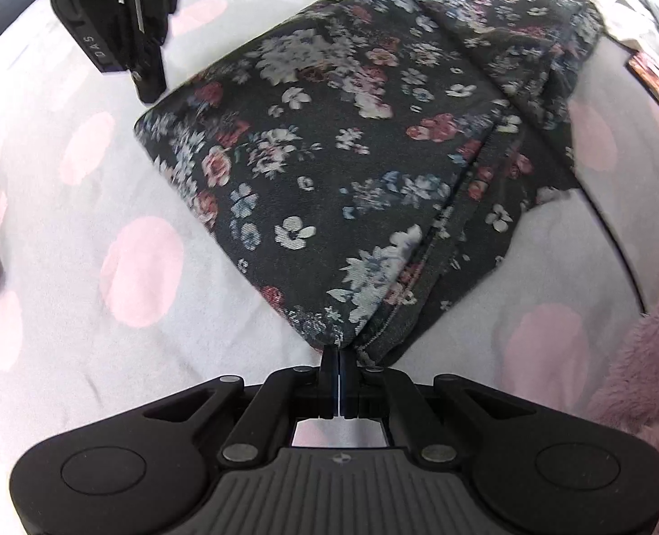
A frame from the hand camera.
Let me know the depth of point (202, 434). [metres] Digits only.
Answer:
0.07
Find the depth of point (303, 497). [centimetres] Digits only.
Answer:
5
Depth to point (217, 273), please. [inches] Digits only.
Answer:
8
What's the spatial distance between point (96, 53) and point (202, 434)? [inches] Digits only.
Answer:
9
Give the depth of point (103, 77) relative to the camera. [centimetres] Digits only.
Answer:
27
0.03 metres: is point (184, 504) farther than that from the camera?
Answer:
yes
